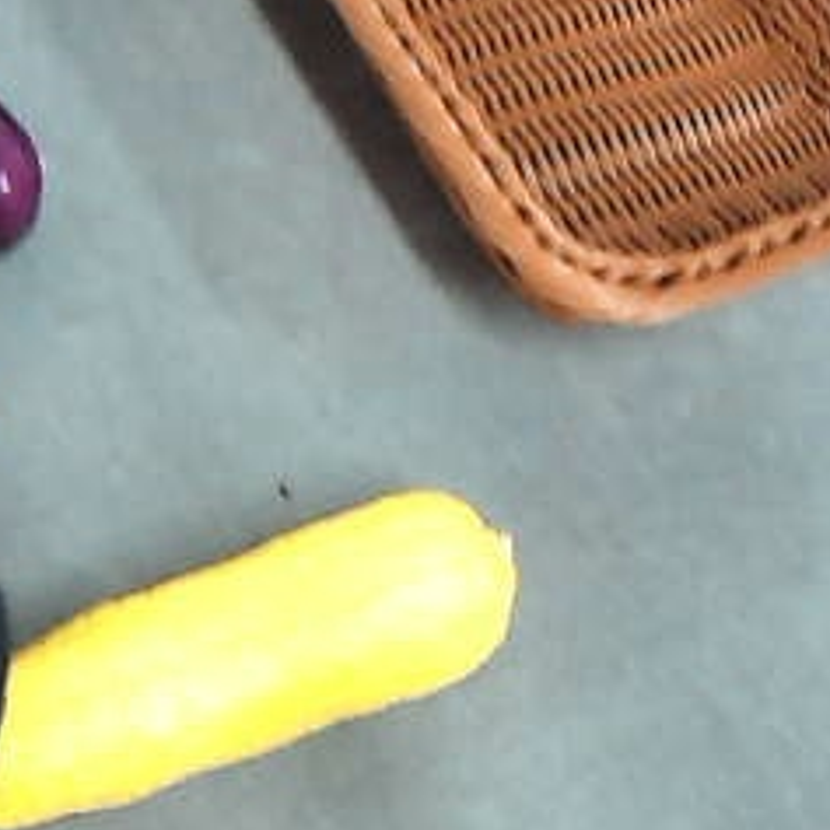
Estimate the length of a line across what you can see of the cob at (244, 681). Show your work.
Actual span ≈ 4.2 cm
Edge pixels: (203, 568), (270, 752)
Apparent span = sqrt((270 - 203)^2 + (752 - 568)^2) = 196 px
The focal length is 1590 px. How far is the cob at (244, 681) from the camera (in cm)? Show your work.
Distance = focal length * actual span / apparent span = 1590 * 4.2 / 196 = 34.1 cm
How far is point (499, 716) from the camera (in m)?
0.382
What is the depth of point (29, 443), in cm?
38.9
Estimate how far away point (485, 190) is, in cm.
39.1
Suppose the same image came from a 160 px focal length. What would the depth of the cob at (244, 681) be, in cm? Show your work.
Distance = focal length * actual span / apparent span = 160 * 4.2 / 196 = 3.4 cm
